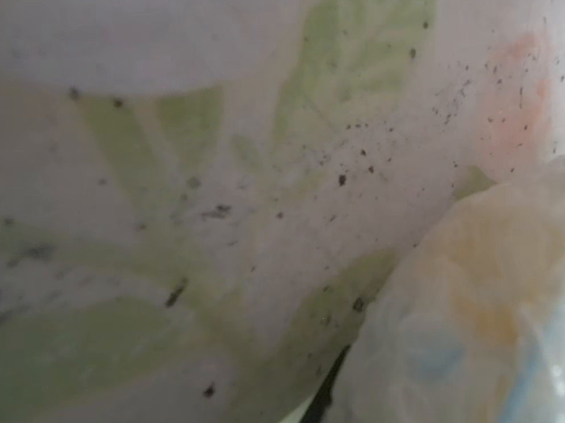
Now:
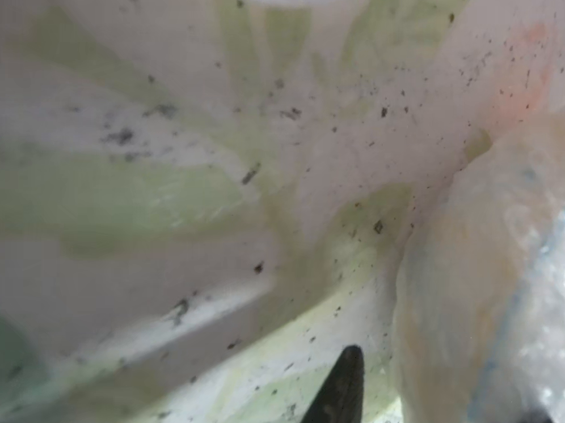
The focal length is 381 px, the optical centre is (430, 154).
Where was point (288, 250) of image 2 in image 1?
[245, 361]
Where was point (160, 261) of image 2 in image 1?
[72, 421]
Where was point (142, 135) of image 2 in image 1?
[11, 289]
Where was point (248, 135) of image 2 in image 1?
[164, 251]
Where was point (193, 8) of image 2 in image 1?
[49, 123]
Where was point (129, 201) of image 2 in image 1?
[12, 367]
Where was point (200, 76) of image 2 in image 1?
[79, 200]
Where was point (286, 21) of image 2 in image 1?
[188, 109]
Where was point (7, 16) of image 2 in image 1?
out of view
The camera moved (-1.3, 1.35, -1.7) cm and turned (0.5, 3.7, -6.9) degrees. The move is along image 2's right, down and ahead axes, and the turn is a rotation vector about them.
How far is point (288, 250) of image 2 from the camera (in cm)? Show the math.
Same point in image 1: (245, 361)
Lens distortion: small, but non-square pixels can throw off triangulation
Depth ~ 9.1 cm
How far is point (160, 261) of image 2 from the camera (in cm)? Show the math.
Same point in image 1: (72, 421)
Lens distortion: small, but non-square pixels can throw off triangulation
Depth ~ 7.3 cm
